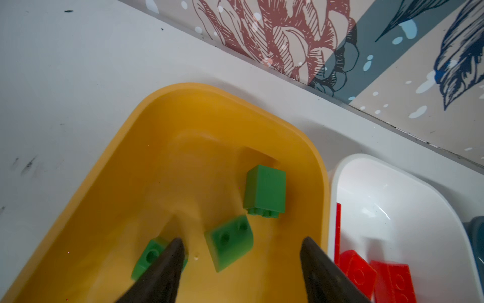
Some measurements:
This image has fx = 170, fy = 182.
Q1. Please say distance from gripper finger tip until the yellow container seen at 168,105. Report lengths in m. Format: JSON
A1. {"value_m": 0.114}

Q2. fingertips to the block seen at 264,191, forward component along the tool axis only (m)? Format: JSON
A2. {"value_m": 0.063}

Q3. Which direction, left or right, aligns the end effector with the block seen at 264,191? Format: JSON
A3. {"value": "right"}

